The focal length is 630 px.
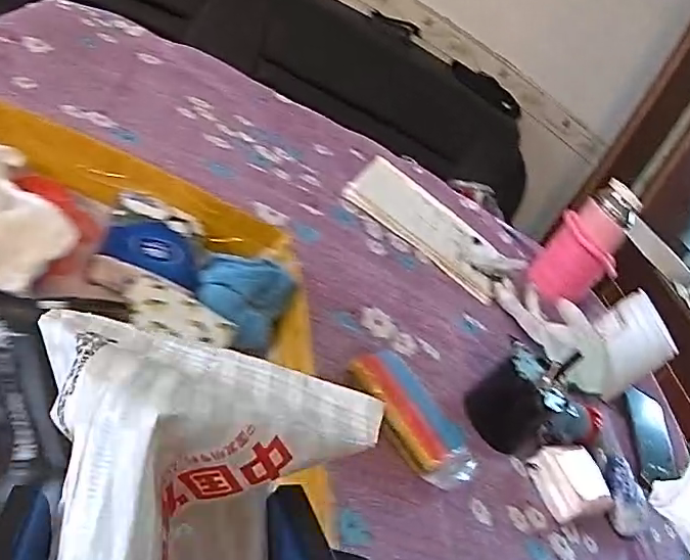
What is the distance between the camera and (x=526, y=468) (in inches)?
17.48

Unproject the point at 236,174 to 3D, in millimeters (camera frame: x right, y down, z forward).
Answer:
(-90, -90, 526)

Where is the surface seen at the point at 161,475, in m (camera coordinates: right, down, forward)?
(-0.031, 0.034, 0.101)

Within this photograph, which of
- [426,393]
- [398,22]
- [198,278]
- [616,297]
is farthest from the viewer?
[398,22]

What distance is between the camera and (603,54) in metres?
1.908

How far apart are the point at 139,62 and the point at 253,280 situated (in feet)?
1.404

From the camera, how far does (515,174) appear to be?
1.848m

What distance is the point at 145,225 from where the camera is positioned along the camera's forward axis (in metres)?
0.325

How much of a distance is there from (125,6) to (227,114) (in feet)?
3.267

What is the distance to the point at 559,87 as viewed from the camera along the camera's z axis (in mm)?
1952

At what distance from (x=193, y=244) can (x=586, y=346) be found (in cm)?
45.7

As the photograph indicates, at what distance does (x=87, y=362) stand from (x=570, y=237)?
2.479ft

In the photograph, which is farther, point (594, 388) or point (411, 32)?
point (411, 32)

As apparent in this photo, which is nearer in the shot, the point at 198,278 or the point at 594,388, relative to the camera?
the point at 198,278

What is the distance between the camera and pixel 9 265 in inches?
8.91

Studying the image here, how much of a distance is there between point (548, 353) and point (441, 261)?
146 millimetres

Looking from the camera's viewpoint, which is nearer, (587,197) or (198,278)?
(198,278)

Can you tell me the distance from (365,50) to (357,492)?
151.2 cm

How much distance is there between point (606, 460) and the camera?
1.652 ft

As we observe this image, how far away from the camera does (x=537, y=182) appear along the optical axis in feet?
6.943

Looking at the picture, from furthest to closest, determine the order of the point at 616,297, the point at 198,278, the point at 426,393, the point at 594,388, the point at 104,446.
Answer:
the point at 616,297 → the point at 594,388 → the point at 426,393 → the point at 198,278 → the point at 104,446

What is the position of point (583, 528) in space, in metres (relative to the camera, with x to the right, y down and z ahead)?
(0.193, 0.178, 0.432)

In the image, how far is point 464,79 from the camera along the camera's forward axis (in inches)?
71.61
